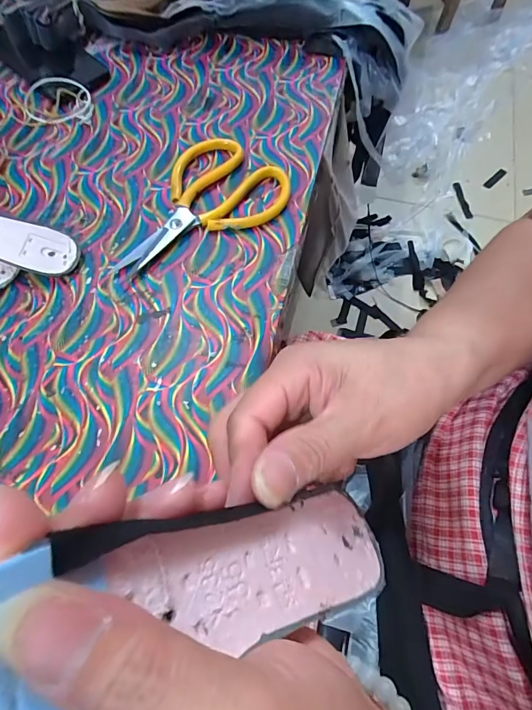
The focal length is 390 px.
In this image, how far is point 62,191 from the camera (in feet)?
1.297

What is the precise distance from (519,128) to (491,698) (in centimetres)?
177.3

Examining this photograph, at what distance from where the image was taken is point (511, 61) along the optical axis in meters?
1.565

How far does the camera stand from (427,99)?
4.776 feet

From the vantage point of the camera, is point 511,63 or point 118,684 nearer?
point 118,684

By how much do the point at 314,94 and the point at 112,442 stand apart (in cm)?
44.0

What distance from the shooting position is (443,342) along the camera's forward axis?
20.4 centimetres

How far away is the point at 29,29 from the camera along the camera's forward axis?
45.6 centimetres

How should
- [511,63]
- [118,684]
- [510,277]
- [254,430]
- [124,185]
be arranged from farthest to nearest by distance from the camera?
[511,63]
[124,185]
[510,277]
[254,430]
[118,684]

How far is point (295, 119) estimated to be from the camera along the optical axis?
1.441ft

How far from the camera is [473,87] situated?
1.513 m

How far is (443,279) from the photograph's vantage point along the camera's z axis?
1184mm

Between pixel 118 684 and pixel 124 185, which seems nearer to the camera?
pixel 118 684

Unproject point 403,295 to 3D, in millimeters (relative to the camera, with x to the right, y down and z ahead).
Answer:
(402, -174, 1150)

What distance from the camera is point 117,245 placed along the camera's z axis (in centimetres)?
37.3

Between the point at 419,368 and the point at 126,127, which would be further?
the point at 126,127

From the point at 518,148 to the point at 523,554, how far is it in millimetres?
1628

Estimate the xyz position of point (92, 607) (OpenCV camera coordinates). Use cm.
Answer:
(-3.9, 5.6, 8.7)

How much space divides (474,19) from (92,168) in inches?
76.49

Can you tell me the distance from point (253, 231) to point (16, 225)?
0.695 ft

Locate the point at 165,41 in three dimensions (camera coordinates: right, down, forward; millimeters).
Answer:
(-125, -389, 485)

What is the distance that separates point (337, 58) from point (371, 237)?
2.493 ft

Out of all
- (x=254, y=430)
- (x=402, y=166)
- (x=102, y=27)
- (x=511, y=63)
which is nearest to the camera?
(x=254, y=430)
